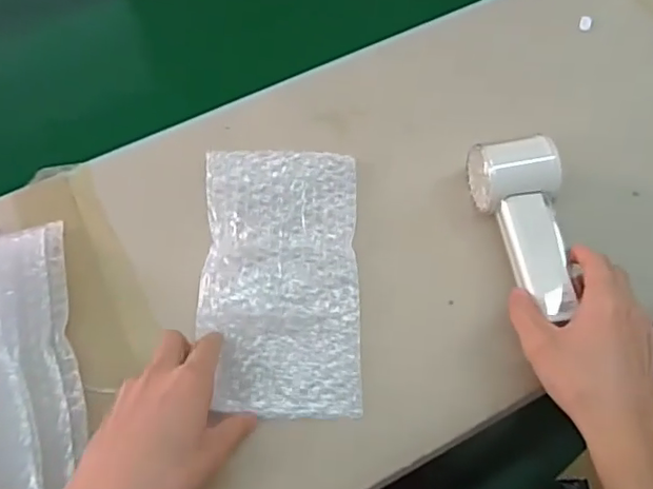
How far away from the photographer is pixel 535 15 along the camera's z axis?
1.959 feet

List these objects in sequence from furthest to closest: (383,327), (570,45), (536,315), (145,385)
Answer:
(570,45), (383,327), (536,315), (145,385)

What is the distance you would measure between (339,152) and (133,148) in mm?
177

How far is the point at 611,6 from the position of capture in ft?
1.934

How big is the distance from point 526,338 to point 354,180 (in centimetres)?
19.0

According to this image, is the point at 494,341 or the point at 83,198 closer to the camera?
the point at 494,341

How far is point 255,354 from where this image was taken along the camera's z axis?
17.56 inches

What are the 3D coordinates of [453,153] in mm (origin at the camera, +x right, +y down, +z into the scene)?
(109, -78, 522)

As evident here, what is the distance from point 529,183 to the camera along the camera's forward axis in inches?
18.32

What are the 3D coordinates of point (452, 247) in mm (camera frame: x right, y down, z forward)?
(102, 2, 491)

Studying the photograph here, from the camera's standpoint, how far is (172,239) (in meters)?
0.499

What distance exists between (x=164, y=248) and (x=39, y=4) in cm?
31.8

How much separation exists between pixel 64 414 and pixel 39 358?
4.2 cm

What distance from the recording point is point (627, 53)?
0.589 m

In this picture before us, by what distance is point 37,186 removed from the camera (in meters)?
0.507

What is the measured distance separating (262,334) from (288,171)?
141 millimetres

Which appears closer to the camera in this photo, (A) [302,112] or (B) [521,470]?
(A) [302,112]

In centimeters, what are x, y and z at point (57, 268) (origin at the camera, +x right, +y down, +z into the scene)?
(-20.5, 1.8, 46.4)

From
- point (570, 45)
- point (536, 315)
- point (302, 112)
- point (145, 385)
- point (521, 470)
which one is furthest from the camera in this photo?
point (521, 470)

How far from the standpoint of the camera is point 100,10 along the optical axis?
649mm

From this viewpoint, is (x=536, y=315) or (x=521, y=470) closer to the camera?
(x=536, y=315)

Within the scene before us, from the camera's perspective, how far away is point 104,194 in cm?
50.7

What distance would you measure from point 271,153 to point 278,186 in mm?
30
